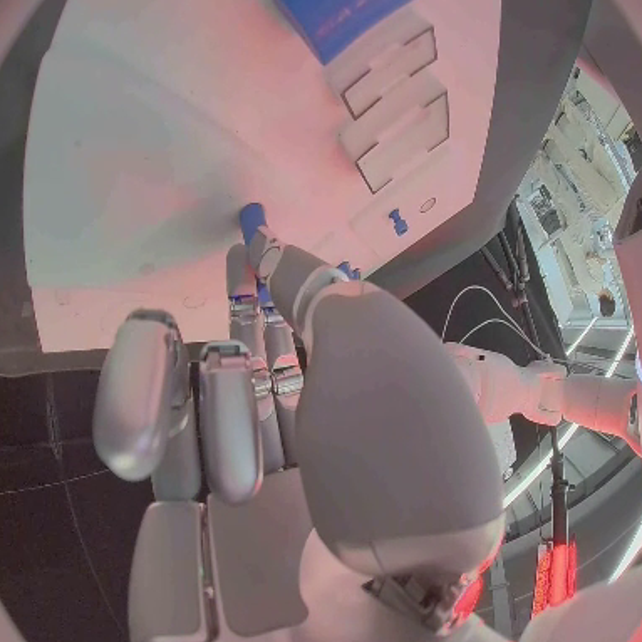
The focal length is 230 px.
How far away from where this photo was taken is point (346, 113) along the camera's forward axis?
10.9cm

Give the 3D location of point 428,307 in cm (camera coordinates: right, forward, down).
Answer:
(35.7, 70.4, -3.8)

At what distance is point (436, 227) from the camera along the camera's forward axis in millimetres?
306

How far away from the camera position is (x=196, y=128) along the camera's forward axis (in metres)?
0.082

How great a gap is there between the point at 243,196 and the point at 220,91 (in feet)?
0.196

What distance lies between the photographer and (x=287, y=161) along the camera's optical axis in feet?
0.405

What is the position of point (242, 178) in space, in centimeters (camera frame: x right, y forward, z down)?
(-4.6, 11.9, -6.7)

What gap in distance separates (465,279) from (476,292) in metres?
0.054

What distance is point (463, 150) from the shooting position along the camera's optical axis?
0.554 ft

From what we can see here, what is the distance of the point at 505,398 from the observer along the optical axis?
31.6cm

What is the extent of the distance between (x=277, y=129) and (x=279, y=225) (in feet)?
0.230

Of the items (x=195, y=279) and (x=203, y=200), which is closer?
(x=203, y=200)

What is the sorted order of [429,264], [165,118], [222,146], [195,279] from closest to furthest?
[165,118] → [222,146] → [195,279] → [429,264]

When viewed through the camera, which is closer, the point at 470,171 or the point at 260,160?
the point at 260,160

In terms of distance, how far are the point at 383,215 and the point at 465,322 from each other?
2.015ft

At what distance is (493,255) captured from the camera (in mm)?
646

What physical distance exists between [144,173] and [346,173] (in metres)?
0.128

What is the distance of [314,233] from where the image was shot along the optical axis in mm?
199

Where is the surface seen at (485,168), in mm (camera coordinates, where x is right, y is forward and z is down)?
(201, 212, -153)

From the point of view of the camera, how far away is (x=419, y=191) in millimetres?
203

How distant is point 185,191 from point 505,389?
48.2 cm

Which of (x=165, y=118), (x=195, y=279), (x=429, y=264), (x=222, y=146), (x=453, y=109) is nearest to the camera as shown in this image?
(x=165, y=118)

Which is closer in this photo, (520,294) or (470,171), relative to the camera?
(470,171)
